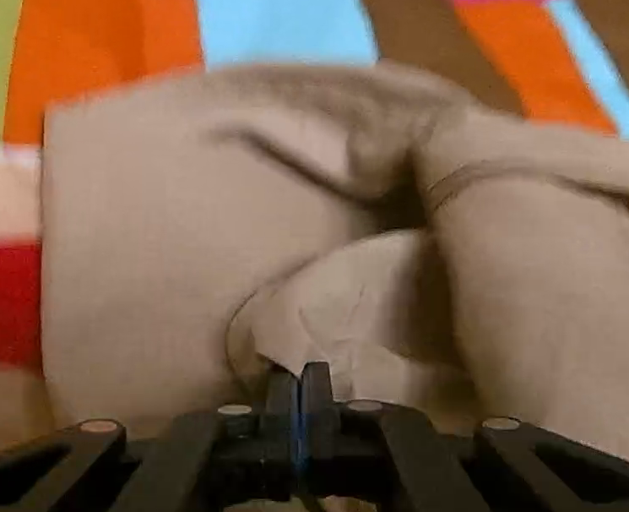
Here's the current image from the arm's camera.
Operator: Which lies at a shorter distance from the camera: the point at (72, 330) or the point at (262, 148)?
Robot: the point at (72, 330)
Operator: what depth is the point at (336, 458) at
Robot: around 102 millimeters
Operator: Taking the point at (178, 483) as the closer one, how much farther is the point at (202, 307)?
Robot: around 113 millimeters
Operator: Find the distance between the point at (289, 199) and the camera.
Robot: around 224 millimeters
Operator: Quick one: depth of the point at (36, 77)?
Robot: around 226 millimeters
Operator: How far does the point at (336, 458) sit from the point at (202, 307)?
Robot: around 99 millimeters
